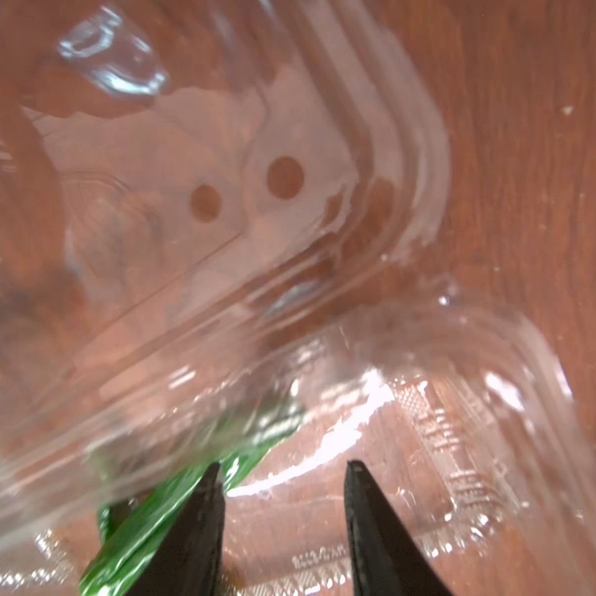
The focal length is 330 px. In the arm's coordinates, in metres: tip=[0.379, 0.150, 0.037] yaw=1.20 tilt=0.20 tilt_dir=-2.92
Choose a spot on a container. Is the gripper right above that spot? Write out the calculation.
Container: pixel (131, 189)
Spot straight below the gripper: (305, 423)
Offset right in the picture: about -0.054 m
Offset up in the picture: about 0.076 m
Picture right, in the arm's axes = (cos(yaw), sin(yaw)) = (cos(1.20), sin(1.20)) = (0.362, 0.932)
Picture up, in the arm's axes = (-sin(yaw), cos(yaw)) = (-0.932, 0.362)
Move = offset right * picture right + offset up * picture up = -0.054 * (0.362, 0.932) + 0.076 * (-0.932, 0.362) = (-0.090, -0.023) m
Goal = tip + move = (0.379, 0.150) + (-0.090, -0.023) = (0.289, 0.127) m
Distance to move = sqrt((-0.090)^2 + (-0.023)^2) = 0.093 m
Lined up (within 0.02 m)? 0.093 >= 0.02, so no
